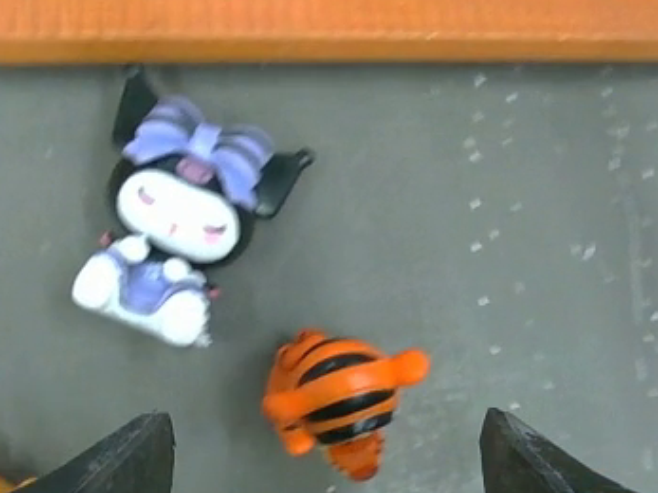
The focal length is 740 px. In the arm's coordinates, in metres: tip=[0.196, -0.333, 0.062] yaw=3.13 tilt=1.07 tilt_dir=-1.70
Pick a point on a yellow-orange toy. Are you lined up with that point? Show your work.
Yellow-orange toy: at (332, 387)
Where the gripper would land if it went straight down: (319, 433)
Error right in the image ≈ 0.002 m
Error up in the image ≈ 0.009 m
Image right, in the arm's axes = (cos(yaw), sin(yaw)) = (cos(3.13), sin(3.13)) = (-1.000, 0.012)
Image up, in the arm's axes = (-sin(yaw), cos(yaw)) = (-0.012, -1.000)
Move = error right * image right + error up * image up = 0.002 * (-1.000, 0.012) + 0.009 * (-0.012, -1.000) = (-0.002, -0.009) m
New position = tip + move = (0.196, -0.333) + (-0.002, -0.009) = (0.194, -0.342) m
Length of the move = sqrt((-0.002)^2 + (-0.009)^2) = 0.009 m
Lined up (within 0.02 m)? 0.009 < 0.02, so yes
